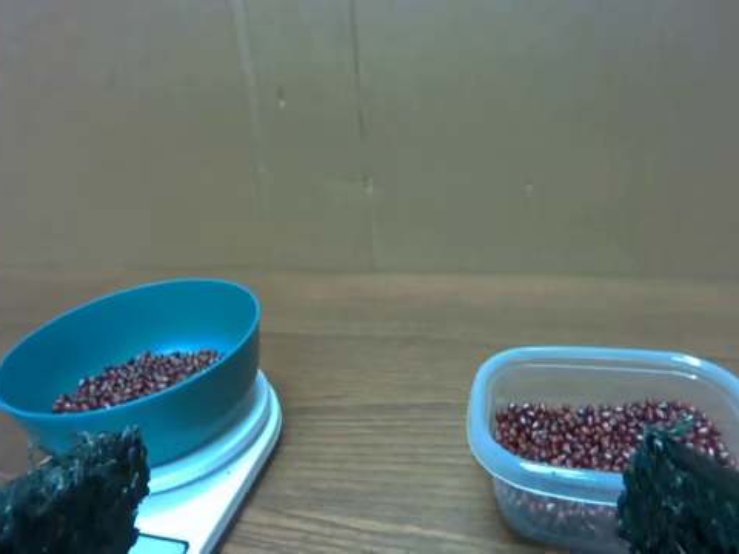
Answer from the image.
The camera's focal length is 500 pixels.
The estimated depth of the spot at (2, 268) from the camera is 82 cm.
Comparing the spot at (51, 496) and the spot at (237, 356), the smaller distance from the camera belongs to the spot at (51, 496).
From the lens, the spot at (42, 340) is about 37 cm away.
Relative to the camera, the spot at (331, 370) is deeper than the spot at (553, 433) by 14 cm.
